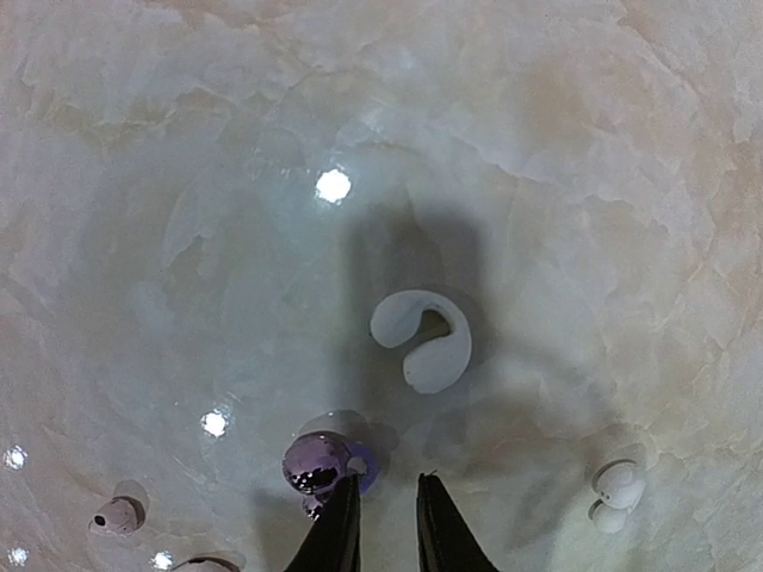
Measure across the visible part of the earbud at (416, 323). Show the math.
Actual span ≈ 2.7 cm
Opposite edges: (394, 294), (458, 378)
Span in pixels = √((458 - 394)² + (378 - 294)²) = 106 px
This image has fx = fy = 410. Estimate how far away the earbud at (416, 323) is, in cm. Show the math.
Depth = focal length · actual span / span in pixels = 410 · 2.7 / 106 = 10.4 cm
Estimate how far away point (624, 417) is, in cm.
11.7
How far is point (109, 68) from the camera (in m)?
0.098
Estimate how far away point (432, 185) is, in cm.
10.6
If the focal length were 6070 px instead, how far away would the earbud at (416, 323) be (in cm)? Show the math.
Depth = focal length · actual span / span in pixels = 6070 · 2.7 / 106 = 154.6 cm
